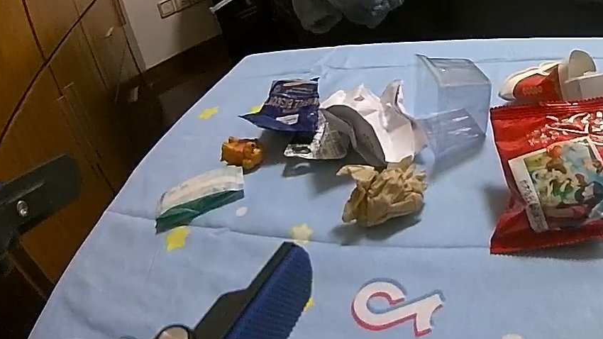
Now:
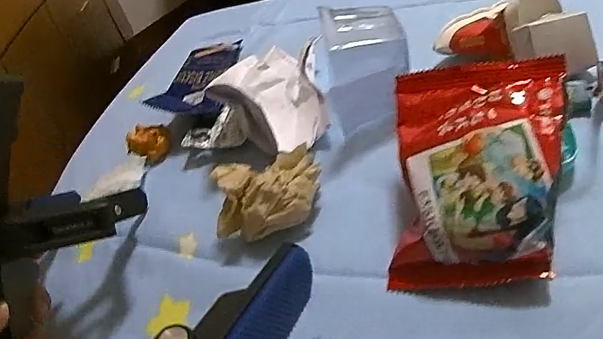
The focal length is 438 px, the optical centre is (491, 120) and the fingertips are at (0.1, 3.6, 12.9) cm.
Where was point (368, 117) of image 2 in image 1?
[455, 142]
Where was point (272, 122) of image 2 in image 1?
[379, 139]
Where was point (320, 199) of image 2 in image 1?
[424, 197]
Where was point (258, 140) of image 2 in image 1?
[363, 154]
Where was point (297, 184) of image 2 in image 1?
[411, 182]
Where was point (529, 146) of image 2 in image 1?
[592, 152]
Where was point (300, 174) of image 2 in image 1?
[411, 176]
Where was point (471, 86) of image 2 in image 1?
[547, 116]
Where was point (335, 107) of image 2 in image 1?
[430, 132]
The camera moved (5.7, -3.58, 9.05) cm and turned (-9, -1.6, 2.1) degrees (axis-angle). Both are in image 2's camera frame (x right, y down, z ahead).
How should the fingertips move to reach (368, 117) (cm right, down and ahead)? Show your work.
Same point in image 1: (455, 142)
Lens distortion: small
Without the rotation = (455, 142) rotated by (9, 1.6, -2.1) degrees = (467, 74)
Parallax in x = 467 - 368 = 99 px
Pixels from centre = 467 - 491 = -24 px
Depth = (focal length · move right - pixels from centre · move ahead) / parallax = (438 · 5.7 - (-24) · 9.05) / 99 = (2496.6 - (-217.2)) / 99 = 2713.8 / 99 = 27.4 cm
Right of the camera ≈ -7.9 cm
Down from the camera ≈ -0.2 cm
Offset = (right, down, depth) - fingertips = (-7.9, -0.2, 27.4) - (0.1, 3.6, 12.9) = (-8.0, -3.8, 14.5) cm
Between the fingers? no
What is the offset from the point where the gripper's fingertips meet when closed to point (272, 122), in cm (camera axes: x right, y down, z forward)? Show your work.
Same point in image 1: (379, 139)
Lens distortion: too large to triangulate
Estimated depth ≈ 24.6 cm
Right of the camera ≈ -13.5 cm
Down from the camera ≈ 0.1 cm
Offset = (right, down, depth) - fingertips = (-13.5, 0.1, 24.6) - (0.1, 3.6, 12.9) = (-13.6, -3.5, 11.7) cm
Between the fingers? no
